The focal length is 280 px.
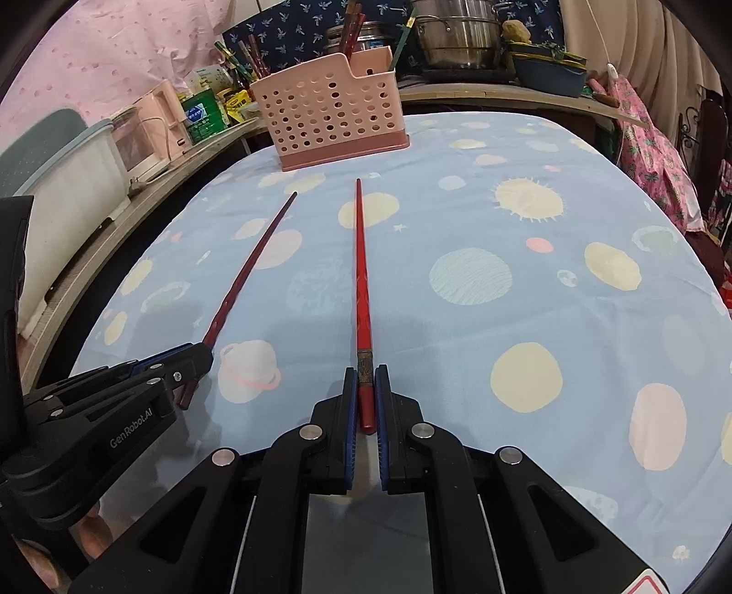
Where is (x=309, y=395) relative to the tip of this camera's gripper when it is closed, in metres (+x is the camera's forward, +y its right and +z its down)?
(0.003, -0.030, 0.006)

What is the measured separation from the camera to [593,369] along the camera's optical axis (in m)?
0.101

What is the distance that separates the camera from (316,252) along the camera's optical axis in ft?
0.671

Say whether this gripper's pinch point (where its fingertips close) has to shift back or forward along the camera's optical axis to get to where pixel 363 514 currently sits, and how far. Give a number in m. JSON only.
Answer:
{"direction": "back", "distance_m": 0.039}

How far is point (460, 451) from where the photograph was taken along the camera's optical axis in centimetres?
6.6

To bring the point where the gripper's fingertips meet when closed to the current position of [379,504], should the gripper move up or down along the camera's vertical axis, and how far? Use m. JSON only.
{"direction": "down", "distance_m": 0.041}

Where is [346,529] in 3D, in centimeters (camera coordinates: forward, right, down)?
(8.7, -0.9, 8.8)

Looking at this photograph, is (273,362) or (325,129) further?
(325,129)

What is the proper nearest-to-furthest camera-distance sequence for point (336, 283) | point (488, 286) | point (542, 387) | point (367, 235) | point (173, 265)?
point (542, 387) < point (488, 286) < point (336, 283) < point (367, 235) < point (173, 265)

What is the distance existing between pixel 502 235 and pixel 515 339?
0.083 metres

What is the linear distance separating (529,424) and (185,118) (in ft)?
2.910

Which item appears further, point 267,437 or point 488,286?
point 488,286

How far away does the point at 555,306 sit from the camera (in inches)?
5.08

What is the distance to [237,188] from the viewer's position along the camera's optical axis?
368mm

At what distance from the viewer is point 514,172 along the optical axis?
8.92 inches

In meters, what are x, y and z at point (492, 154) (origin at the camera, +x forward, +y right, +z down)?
(0.263, 0.140, -0.172)

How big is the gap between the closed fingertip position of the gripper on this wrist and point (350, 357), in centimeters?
1.9

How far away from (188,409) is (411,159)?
1.027 feet

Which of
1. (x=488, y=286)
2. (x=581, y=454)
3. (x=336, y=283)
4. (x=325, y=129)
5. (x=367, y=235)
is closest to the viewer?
(x=581, y=454)

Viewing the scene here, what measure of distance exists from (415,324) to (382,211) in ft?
0.383

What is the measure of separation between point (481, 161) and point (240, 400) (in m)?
0.301

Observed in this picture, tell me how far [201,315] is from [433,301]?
0.559 feet

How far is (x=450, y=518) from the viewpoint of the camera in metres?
0.045

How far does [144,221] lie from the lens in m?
0.347

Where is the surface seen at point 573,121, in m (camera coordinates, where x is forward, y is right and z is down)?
(0.497, 0.568, -0.514)

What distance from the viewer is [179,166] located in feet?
1.370

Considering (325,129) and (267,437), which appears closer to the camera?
(267,437)
